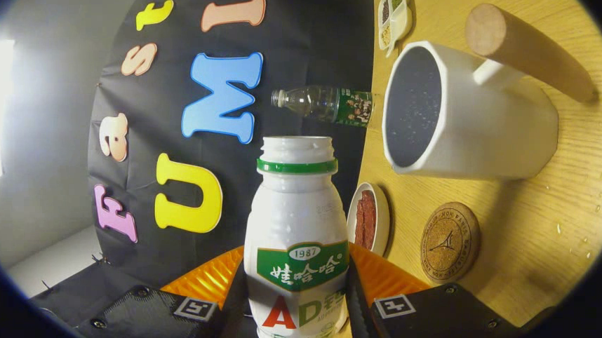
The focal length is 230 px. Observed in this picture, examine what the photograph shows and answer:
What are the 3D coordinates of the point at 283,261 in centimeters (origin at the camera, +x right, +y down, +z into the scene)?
(-0.8, 4.7, 9.4)

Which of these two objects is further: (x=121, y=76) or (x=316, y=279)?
(x=121, y=76)

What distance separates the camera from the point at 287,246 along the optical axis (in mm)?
94

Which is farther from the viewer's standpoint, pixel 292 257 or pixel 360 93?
pixel 360 93

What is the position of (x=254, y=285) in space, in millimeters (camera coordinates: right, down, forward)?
(-24, 69, 102)

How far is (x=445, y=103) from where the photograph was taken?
5.9 centimetres

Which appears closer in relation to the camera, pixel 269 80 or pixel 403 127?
pixel 403 127

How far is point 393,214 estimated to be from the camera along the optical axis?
268mm

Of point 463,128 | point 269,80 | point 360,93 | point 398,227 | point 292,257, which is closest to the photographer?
point 463,128

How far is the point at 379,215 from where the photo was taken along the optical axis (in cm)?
25.6

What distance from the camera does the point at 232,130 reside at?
76.4cm

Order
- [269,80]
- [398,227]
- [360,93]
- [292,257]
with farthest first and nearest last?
[269,80] → [360,93] → [398,227] → [292,257]

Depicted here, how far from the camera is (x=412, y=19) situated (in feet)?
0.832

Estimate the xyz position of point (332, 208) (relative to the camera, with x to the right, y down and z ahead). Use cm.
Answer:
(1.5, 2.1, 10.4)

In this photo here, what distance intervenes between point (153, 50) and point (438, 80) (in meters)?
1.171

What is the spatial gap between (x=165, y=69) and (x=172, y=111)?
236 millimetres

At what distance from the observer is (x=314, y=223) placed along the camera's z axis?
0.098 meters

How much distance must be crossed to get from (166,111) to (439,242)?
95.8cm

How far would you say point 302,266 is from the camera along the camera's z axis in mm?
94

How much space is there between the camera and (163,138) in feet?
2.587

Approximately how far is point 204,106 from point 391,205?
74.7cm

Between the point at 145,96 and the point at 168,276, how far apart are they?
0.932 metres

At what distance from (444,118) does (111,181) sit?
1.224m
